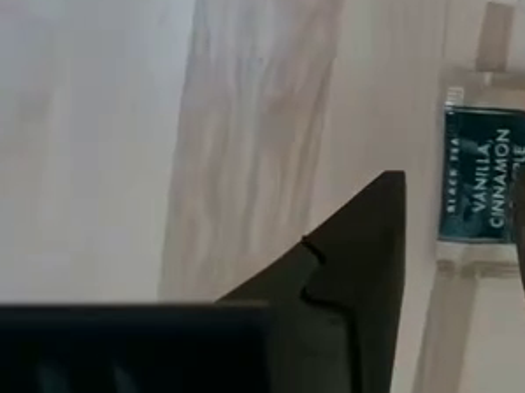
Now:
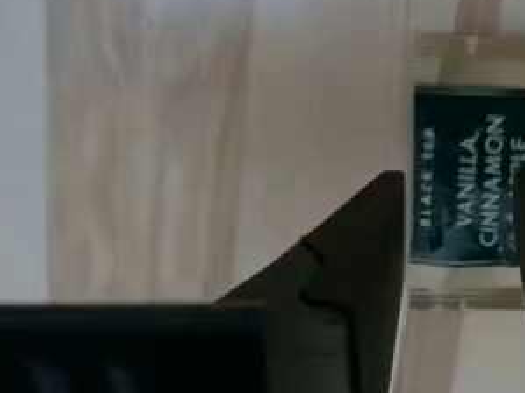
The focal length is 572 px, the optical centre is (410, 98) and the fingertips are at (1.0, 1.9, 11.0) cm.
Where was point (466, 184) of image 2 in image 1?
[481, 179]
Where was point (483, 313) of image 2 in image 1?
[492, 281]
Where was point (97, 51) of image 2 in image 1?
[221, 77]
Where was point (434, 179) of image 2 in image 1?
[458, 175]
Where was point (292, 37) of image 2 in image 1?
[361, 73]
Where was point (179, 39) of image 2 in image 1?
[280, 72]
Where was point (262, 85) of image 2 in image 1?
[337, 105]
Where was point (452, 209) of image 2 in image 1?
[470, 198]
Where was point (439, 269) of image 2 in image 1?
[459, 245]
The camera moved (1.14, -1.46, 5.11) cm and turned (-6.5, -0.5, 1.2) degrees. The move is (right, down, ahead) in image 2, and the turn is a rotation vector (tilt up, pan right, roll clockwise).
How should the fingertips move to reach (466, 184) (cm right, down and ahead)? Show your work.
Same point in image 1: (481, 179)
Lens distortion: small
Corrected for the turn = (481, 179) rotated by (6.5, 0.5, -1.2) degrees = (486, 112)
Shift in y = 112 − 184 = -72 px
Pixels from centre = 112 − 98 = 14 px
Depth = (focal length × move down − pixels from centre × move ahead) / shift = (572 × (-1.46) − 14 × 5.11) / (-72) = (-835.12 − 71.54) / (-72) = -906.66 / (-72) = 12.6 cm
Right of the camera = (x − centre x) × depth / focal length = (466 − 410) × 12.6 / 572 = 1.2 cm
Down from the camera = (y − centre y) × depth / focal length = (184 − 98) × 12.6 / 572 = 1.9 cm
Offset = (right, down, depth) − fingertips = (1.2, 1.9, 12.6) − (1.0, 1.9, 11.0) = (0.2, 0.0, 1.6) cm
Between the fingers? no
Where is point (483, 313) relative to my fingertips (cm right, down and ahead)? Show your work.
Same point in image 1: (492, 281)
Lens distortion: small
Corrected for the turn = (492, 281) rotated by (6.5, 0.5, -1.2) degrees = (498, 210)
Shift in y = 210 − 313 = -103 px
Pixels from centre = 210 − 98 = 112 px
Depth = (focal length × move down − pixels from centre × move ahead) / shift = (572 × (-1.46) − 112 × 5.11) / (-103) = (-835.12 − 572.32) / (-103) = -1407.44 / (-103) = 13.7 cm
Right of the camera = (x − centre x) × depth / focal length = (483 − 410) × 13.7 / 572 = 1.7 cm
Down from the camera = (y − centre y) × depth / focal length = (313 − 98) × 13.7 / 572 = 5.1 cm
Offset = (right, down, depth) − fingertips = (1.7, 5.1, 13.7) − (1.0, 1.9, 11.0) = (0.7, 3.2, 2.7) cm
Between the fingers? no
